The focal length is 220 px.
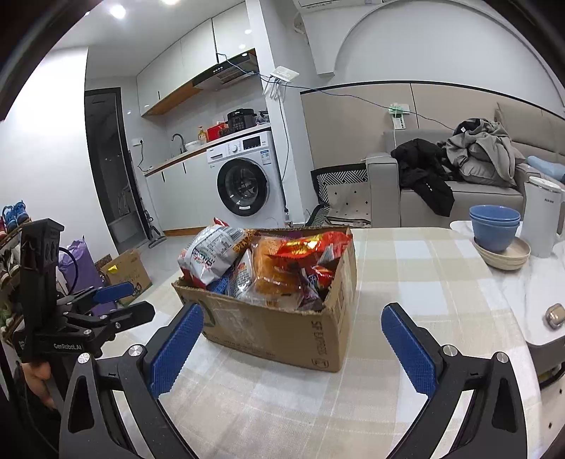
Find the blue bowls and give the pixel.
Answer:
(494, 226)

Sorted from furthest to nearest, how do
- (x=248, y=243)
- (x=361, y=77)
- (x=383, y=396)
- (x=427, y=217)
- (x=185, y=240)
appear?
(x=185, y=240) > (x=361, y=77) > (x=427, y=217) > (x=248, y=243) > (x=383, y=396)

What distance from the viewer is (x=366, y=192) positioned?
85.00 inches

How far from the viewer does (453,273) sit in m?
0.298

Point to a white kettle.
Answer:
[542, 219]

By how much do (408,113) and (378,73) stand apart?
1.737 feet

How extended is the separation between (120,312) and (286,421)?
0.181 metres

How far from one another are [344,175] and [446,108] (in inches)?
55.55

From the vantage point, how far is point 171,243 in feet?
8.299

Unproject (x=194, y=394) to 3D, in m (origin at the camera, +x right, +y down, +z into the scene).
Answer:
(-0.114, 0.180, 0.195)

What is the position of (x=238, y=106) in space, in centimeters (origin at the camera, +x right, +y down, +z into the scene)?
(-60.9, -166.1, 218.6)

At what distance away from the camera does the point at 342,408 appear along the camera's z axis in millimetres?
163

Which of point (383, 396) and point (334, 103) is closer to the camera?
point (383, 396)

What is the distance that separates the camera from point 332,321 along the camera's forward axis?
166 millimetres

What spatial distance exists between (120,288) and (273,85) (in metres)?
1.715

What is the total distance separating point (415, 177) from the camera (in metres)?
1.149

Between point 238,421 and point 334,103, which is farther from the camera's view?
point 334,103

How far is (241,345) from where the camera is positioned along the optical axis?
241 millimetres

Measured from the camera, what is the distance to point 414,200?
118.6 cm
